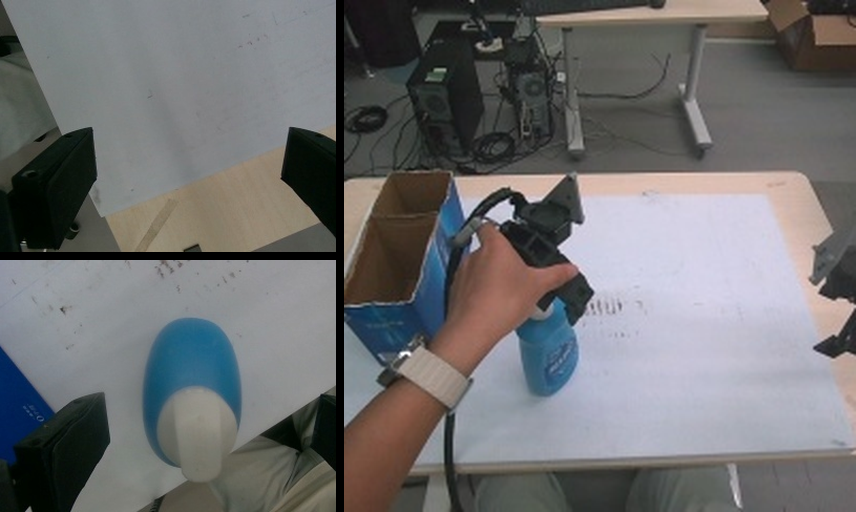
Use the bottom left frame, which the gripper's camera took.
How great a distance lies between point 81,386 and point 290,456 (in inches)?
16.59

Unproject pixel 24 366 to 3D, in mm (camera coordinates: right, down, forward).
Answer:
(-166, -23, 279)

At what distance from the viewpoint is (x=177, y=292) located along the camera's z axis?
258 millimetres

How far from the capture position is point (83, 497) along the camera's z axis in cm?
30.9

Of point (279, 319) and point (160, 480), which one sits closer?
point (279, 319)

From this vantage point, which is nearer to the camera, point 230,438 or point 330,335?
point 230,438

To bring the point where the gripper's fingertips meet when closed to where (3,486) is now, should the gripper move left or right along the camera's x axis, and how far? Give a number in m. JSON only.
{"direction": "left", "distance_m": 0.058}

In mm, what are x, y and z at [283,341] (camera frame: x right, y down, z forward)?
(140, -54, 263)

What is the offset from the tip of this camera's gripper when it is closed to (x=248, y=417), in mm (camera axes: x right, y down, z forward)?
(83, 32, 169)

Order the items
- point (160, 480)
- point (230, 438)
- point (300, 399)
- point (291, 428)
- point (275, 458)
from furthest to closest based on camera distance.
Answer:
point (291, 428) > point (275, 458) > point (160, 480) > point (300, 399) > point (230, 438)

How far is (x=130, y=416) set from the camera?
0.286 meters

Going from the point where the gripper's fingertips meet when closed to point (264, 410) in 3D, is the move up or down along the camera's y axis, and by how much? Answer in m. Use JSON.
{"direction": "down", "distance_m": 0.024}

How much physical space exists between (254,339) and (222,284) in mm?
73

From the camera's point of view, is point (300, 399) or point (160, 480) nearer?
point (300, 399)

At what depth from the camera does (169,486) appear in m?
0.302

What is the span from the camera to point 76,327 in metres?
0.270

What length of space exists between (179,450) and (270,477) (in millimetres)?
402

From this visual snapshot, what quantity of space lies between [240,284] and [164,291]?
0.284ft

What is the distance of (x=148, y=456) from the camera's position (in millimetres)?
295

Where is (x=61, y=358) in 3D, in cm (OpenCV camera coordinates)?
(-12.4, -3.2, 27.6)

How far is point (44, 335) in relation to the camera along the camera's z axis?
27.3cm

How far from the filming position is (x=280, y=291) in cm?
25.3

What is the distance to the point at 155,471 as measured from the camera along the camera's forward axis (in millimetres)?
299

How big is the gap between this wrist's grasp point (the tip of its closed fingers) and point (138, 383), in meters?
0.175

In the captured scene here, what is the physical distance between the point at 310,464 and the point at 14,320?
0.525 m

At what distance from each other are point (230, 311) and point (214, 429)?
21.2cm

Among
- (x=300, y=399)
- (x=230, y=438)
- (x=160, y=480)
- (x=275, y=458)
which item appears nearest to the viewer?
(x=230, y=438)
